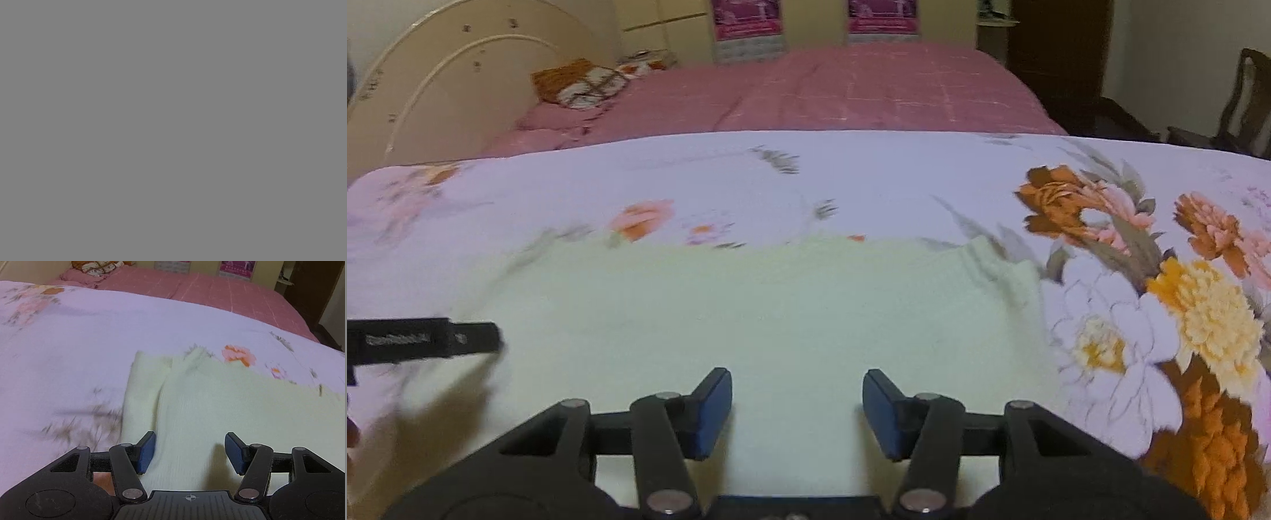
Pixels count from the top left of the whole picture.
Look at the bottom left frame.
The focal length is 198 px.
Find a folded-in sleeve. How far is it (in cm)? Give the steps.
Pixel: (142, 391)
Edges: (124, 395), (157, 403)
Span in pixels = √((157 − 124)² + (403 − 395)²) = 34 px
Physical span ≈ 3.6 cm
Depth = focal length × physical span / span in pixels = 198 × 3.6 / 34 = 21.0 cm
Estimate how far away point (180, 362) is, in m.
0.251
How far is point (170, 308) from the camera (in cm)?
36.4
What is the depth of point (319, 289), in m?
2.412
